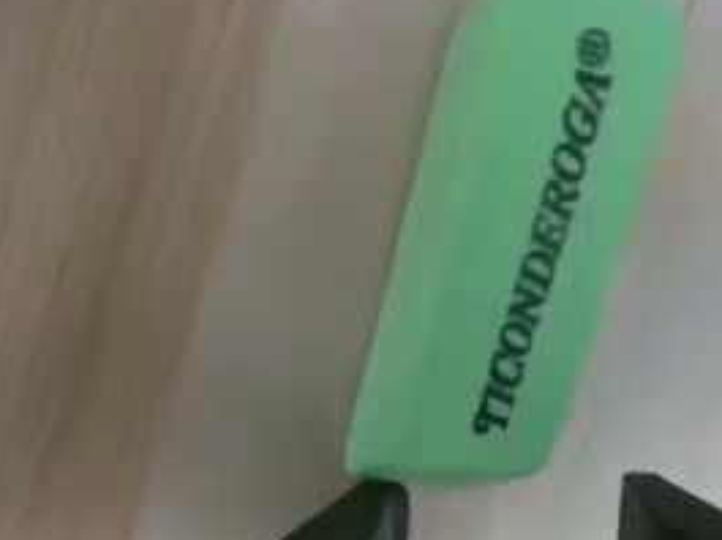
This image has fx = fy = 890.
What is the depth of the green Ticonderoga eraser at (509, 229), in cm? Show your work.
True size ≈ 2.3 cm
Edges: (409, 202), (617, 259)
Apparent size = √((617 − 409)² + (259 − 202)²) = 216 px
Depth = focal length × true size ÷ apparent size = 890 × 2.3 ÷ 216 = 9.5 cm
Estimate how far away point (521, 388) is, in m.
0.098
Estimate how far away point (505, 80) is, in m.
0.087
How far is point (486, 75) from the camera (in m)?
0.086
